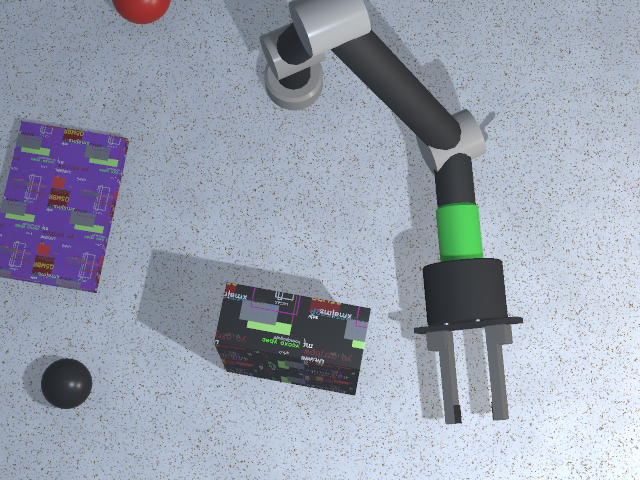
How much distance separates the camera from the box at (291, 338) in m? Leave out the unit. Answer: 1.32
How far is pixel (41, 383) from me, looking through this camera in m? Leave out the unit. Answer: 1.46
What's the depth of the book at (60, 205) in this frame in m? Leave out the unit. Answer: 1.53
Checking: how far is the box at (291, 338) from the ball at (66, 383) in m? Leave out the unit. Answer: 0.28
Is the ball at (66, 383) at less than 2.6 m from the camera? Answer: yes
